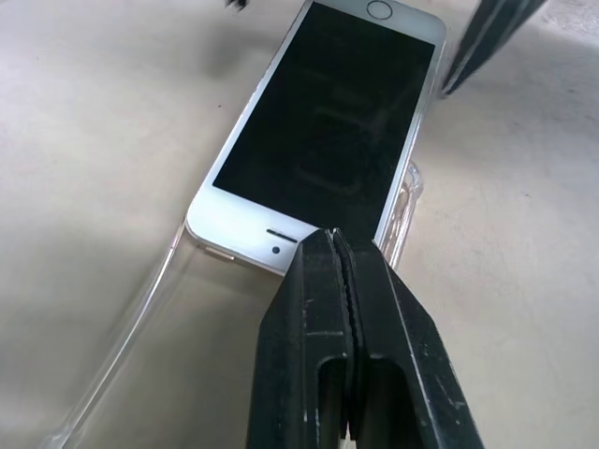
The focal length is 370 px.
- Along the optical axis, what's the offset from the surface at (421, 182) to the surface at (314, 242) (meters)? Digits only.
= -0.041
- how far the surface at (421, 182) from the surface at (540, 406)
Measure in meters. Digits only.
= 0.074
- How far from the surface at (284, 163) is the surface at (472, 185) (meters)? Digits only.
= 0.068
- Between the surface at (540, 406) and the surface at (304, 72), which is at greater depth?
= surface at (304, 72)
